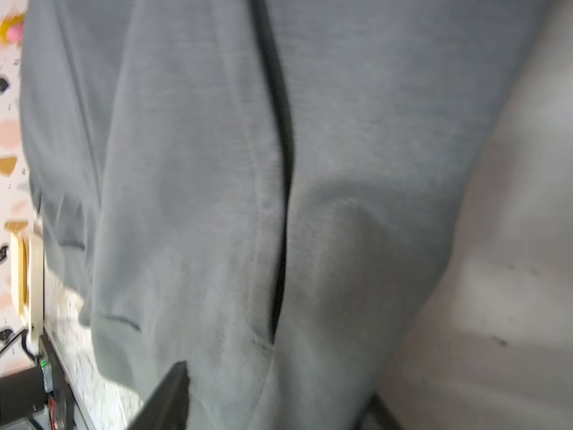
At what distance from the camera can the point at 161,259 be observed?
0.141 m

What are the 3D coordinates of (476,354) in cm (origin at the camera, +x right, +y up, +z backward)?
(4.9, -3.4, -8.1)

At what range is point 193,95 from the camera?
0.106 m

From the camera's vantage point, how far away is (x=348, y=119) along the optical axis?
7.7 cm

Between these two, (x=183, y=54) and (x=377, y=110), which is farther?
(x=183, y=54)

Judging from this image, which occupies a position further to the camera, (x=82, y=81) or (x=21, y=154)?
(x=21, y=154)

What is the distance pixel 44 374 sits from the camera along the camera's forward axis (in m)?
0.397

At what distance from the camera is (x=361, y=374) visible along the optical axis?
8.0 centimetres

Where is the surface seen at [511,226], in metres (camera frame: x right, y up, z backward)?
(0.053, -0.002, -0.074)

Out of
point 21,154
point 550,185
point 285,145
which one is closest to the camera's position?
point 550,185

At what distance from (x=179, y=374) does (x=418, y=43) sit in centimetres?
10.0

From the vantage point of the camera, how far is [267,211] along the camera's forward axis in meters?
0.097

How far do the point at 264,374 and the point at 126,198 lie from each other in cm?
10.4

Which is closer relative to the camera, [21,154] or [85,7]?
[85,7]

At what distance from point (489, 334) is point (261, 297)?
0.065 m

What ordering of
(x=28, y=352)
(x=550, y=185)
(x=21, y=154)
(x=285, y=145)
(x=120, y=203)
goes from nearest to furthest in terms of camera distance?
1. (x=550, y=185)
2. (x=285, y=145)
3. (x=120, y=203)
4. (x=28, y=352)
5. (x=21, y=154)

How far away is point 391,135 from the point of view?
0.239ft

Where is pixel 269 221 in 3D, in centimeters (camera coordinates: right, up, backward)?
(-0.6, -0.2, -9.7)

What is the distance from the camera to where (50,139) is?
0.735ft

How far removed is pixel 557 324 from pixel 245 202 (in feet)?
0.282

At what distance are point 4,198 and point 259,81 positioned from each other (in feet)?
2.497

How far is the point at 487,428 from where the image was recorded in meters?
0.080
